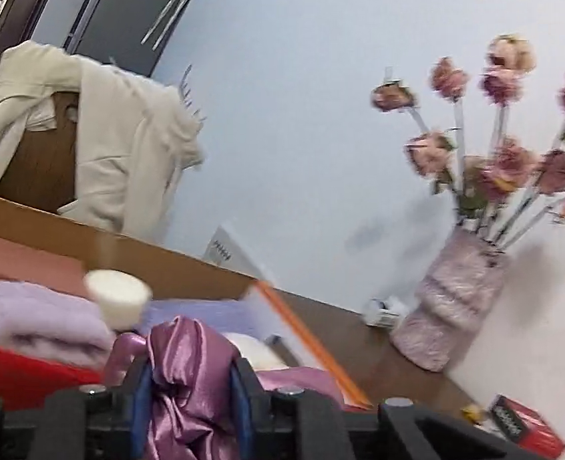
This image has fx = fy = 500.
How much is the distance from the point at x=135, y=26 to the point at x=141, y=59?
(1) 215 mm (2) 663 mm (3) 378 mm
1
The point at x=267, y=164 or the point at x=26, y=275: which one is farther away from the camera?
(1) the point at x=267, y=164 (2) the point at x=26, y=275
1
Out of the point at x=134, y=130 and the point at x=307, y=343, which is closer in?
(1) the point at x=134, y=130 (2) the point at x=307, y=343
2
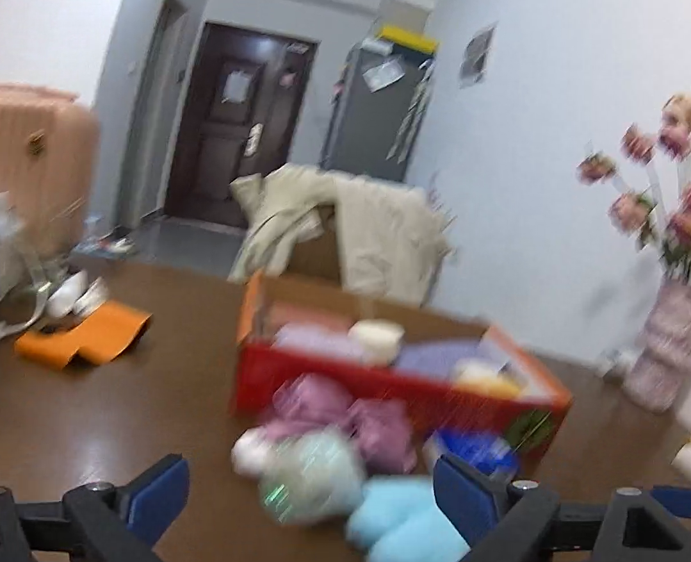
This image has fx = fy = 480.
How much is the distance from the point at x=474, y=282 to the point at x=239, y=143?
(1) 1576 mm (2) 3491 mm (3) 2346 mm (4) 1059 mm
2
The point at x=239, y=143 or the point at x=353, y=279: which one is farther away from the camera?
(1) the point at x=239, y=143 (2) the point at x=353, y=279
1
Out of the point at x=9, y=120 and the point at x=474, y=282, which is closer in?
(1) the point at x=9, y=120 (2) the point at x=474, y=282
1
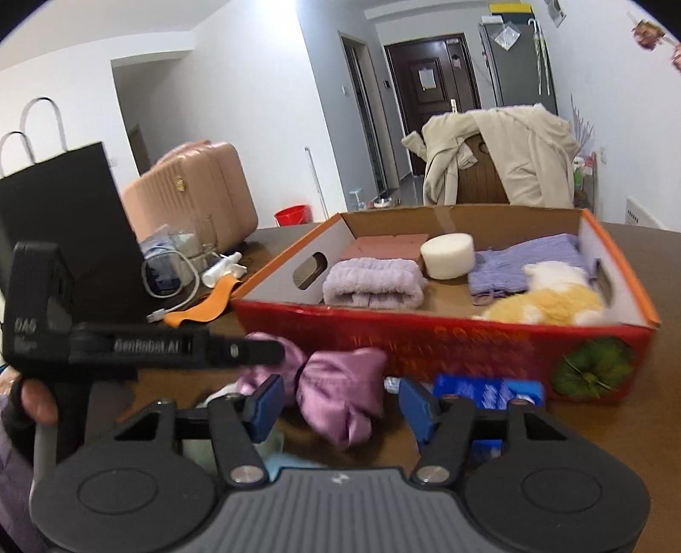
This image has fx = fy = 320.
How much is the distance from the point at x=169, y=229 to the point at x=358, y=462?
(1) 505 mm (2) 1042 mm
1
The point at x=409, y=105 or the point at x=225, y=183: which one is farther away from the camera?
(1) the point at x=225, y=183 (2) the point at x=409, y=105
2
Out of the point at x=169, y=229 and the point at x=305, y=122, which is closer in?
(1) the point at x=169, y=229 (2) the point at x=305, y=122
1
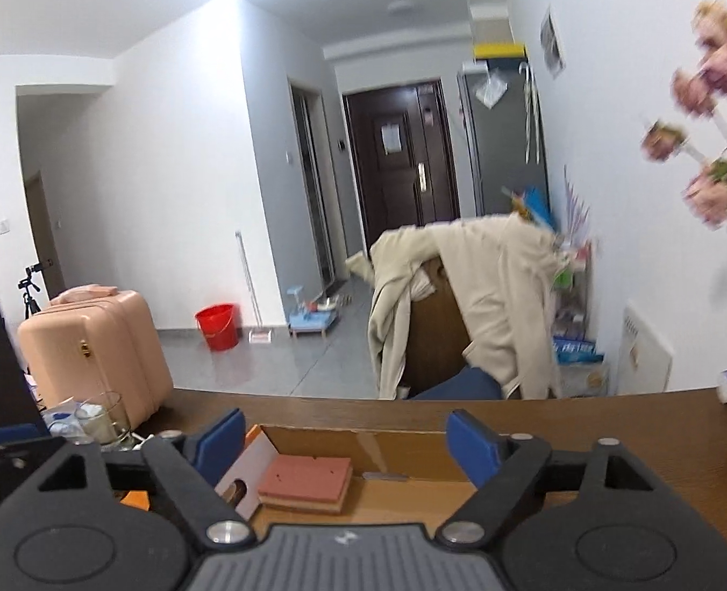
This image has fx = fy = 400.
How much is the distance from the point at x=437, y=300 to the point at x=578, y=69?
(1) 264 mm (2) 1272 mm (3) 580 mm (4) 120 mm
2
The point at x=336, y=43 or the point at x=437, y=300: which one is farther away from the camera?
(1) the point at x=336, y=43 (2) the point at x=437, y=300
1
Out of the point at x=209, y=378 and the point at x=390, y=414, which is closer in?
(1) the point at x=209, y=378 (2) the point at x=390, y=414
2
